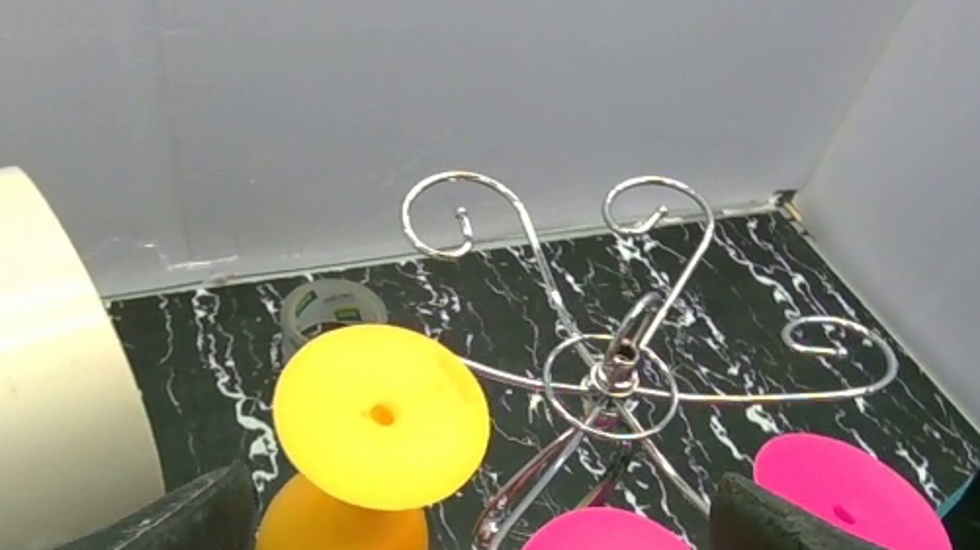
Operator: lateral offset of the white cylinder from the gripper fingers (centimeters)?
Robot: 24.2 centimetres left
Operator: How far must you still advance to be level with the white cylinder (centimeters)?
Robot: ~15.1 centimetres
